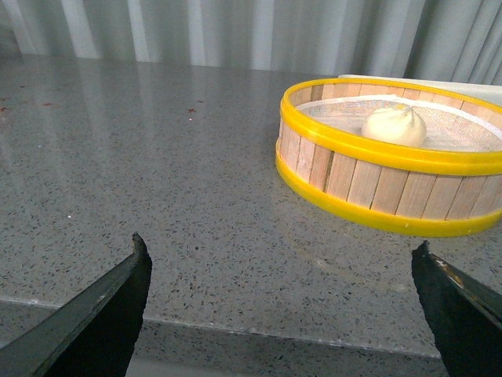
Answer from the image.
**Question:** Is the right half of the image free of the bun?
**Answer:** no

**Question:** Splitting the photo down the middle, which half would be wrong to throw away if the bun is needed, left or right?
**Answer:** right

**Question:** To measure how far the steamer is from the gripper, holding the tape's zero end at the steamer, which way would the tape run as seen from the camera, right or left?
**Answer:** left

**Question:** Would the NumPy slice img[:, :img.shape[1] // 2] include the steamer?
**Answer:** no

